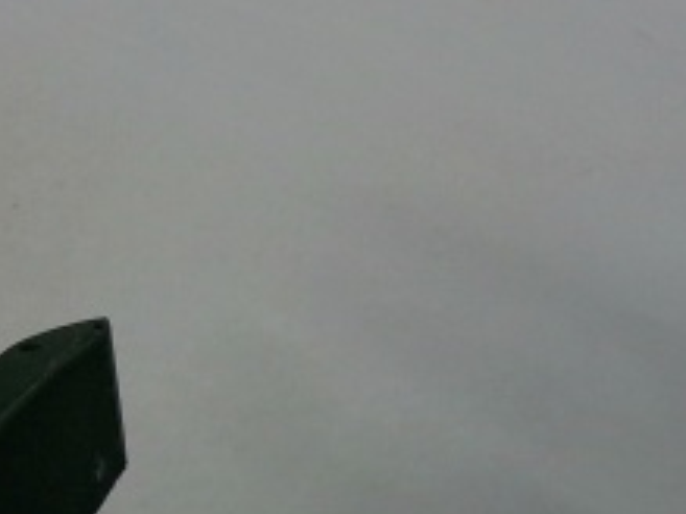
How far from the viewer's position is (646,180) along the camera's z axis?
0.604 ft

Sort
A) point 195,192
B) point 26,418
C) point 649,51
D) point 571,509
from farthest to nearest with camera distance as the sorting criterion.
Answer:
point 649,51, point 195,192, point 571,509, point 26,418

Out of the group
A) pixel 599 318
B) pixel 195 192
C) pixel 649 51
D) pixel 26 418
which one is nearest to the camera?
pixel 26 418

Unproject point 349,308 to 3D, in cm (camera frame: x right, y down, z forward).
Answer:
(0.2, 1.2, 16.1)

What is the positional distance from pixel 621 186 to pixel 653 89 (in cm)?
4.8

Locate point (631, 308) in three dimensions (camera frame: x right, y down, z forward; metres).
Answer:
(0.068, 0.012, 0.156)

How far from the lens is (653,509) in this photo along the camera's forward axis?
0.410 feet

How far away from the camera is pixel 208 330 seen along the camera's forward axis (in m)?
0.158

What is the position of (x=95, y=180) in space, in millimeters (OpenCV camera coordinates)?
(-68, -21, 194)

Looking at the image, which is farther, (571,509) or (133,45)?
(133,45)

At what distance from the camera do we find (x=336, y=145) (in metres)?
0.199

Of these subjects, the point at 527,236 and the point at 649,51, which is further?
the point at 649,51

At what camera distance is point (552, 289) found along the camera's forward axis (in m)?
0.161

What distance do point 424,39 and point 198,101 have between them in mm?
78

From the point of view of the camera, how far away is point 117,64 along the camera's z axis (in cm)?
23.1

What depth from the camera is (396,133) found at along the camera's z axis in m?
0.201

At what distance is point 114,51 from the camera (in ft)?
0.774

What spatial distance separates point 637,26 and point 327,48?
0.106 meters

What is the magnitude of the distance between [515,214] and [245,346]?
0.254ft

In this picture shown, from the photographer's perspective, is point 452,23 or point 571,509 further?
point 452,23

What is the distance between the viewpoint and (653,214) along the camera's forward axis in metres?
0.175

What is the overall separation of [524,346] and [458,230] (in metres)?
0.038
